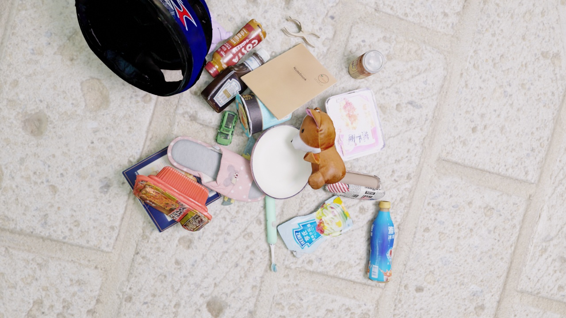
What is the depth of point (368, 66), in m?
1.018
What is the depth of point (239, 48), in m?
0.994
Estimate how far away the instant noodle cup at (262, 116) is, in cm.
102.6
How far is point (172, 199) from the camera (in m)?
0.899
